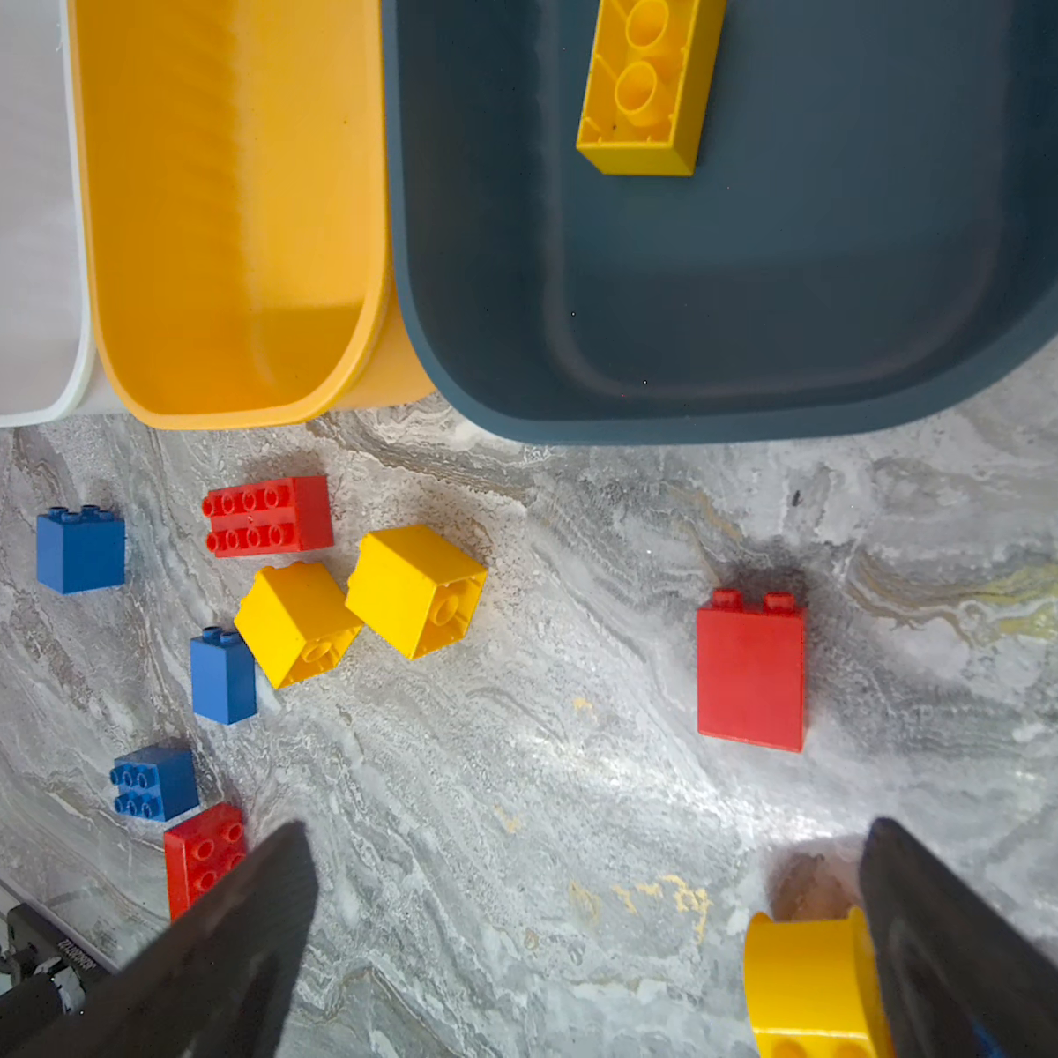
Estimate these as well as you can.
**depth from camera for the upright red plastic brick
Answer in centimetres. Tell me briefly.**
I'd say 18.1 centimetres.

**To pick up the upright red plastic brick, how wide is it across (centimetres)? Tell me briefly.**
Close to 3.1 centimetres.

